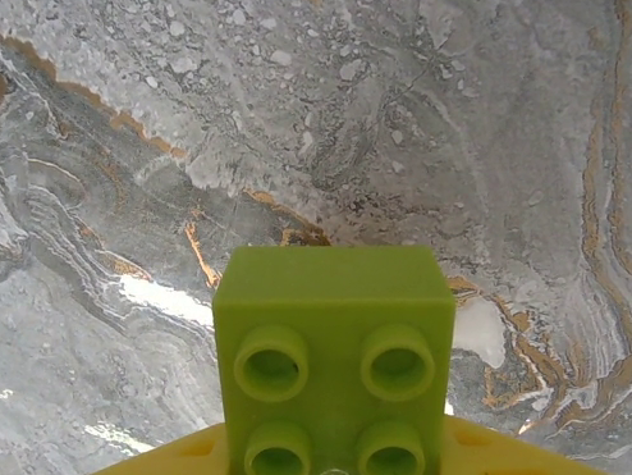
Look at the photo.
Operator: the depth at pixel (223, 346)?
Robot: 6.9 centimeters
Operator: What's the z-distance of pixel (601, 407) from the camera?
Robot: 13.1 centimeters
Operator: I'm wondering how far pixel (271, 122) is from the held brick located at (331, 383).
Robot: 6.9 centimeters
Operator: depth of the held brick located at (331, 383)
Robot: 7.0 centimeters
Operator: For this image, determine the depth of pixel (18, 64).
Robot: 12.2 centimeters
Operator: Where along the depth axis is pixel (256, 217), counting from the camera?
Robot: 12.6 centimeters
